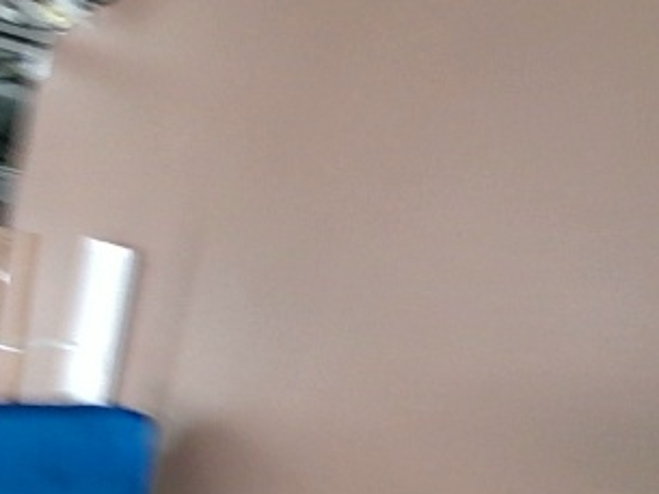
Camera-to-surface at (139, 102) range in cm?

Maybe 90.6 centimetres.

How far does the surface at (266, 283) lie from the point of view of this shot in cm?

About 60.9 centimetres from the camera.

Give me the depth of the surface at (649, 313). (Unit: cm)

It's about 35.7 centimetres away.

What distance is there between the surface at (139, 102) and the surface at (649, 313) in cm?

Around 67.1 centimetres.

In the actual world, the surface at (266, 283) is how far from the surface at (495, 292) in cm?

I'd say 22.3 centimetres.

